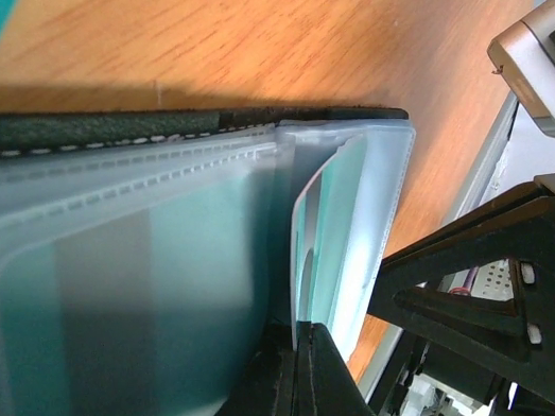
Range to point column 327, row 232? Roughly is fine.
12 cm
Could you check which is nearer to the camera, point column 543, row 383 or point column 280, row 150?
point column 280, row 150
Tell me how far into the scene point column 236, row 158 sits, measured from the camera. Roughly is fine.
8 cm
does point column 196, row 383 sit further than 4 cm away from the lens
Answer yes or no.
yes
i need the depth for point column 396, row 217
Roughly is fine.
20 cm
From this vantage point, how far off is point column 240, row 301? Roughly is fine.
9 cm
Point column 236, row 158 is how far from point column 327, row 232? Roughly is fine.
5 cm
What is the distance between point column 196, row 383 and point column 240, row 301, measured point to point? Roughly is fine.
2 cm
